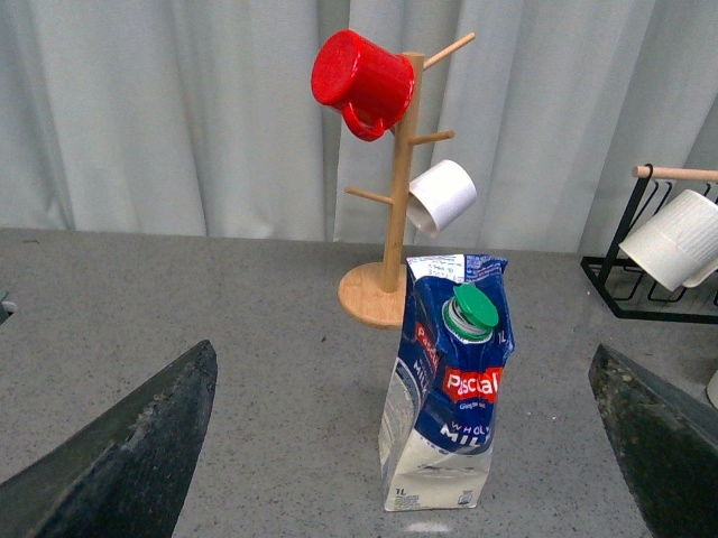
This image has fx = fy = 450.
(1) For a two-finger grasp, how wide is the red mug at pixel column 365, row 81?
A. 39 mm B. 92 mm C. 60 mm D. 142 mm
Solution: B
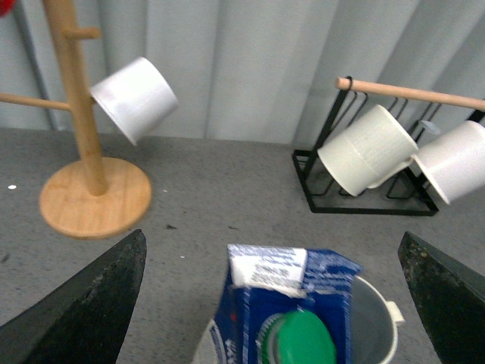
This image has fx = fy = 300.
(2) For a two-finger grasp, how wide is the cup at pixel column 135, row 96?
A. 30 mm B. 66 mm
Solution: B
